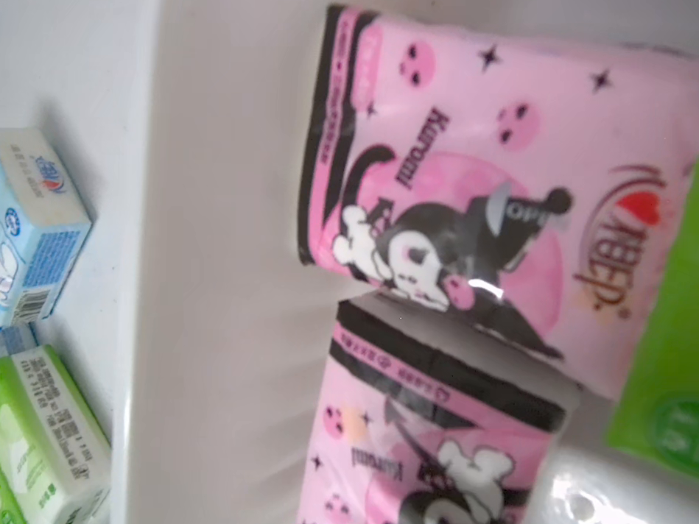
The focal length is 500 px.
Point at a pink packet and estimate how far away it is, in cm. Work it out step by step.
Pixel: (497, 160)
Opposite edges: (310, 123), (675, 236)
Span in pixels = √((675 − 310)² + (236 − 123)²) = 382 px
Real span ≈ 6.6 cm
Distance = focal length × real span ÷ span in pixels = 500 × 6.6 ÷ 382 = 8.6 cm
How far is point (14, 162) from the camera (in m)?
0.207
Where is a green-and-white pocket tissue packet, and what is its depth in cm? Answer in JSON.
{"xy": [35, 415], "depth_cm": 22.8}
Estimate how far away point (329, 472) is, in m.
0.112
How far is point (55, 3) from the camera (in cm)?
21.1
